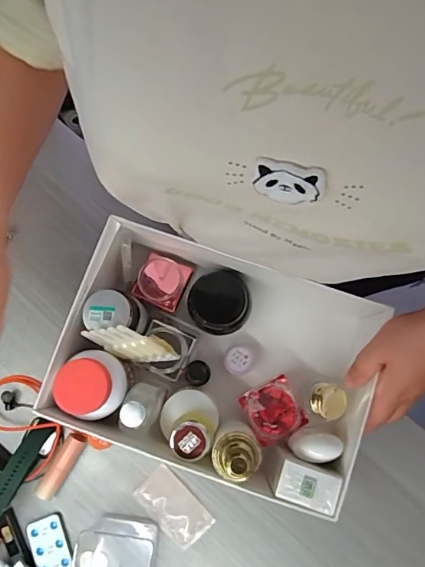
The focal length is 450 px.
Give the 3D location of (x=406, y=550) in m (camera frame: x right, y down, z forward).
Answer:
(0.220, 0.303, 0.510)

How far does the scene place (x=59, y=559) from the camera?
49.3 centimetres

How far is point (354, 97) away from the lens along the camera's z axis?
0.218 meters

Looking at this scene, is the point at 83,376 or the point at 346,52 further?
the point at 83,376

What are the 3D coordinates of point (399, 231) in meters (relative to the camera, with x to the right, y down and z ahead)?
(0.112, -0.031, 0.270)

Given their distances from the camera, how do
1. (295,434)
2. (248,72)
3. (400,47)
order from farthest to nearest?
(295,434)
(248,72)
(400,47)

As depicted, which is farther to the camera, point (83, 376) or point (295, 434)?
point (295, 434)

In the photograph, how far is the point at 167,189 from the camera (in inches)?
12.03

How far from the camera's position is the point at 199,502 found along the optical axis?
1.663 ft

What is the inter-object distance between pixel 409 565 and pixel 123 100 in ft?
1.842

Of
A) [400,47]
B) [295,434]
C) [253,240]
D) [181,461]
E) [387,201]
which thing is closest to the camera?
[400,47]

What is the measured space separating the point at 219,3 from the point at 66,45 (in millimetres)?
118

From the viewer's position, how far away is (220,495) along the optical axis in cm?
51.0

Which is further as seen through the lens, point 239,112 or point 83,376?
point 83,376

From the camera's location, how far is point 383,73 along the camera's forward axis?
20.6 cm

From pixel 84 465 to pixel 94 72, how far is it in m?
0.431

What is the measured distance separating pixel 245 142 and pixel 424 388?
28.6 cm

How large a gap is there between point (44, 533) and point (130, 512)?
96 mm

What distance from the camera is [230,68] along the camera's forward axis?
0.218m

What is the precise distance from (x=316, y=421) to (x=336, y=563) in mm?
162

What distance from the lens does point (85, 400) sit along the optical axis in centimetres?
40.5

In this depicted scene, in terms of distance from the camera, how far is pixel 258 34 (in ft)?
0.667

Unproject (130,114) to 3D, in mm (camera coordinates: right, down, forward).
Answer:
(-46, -95, 251)
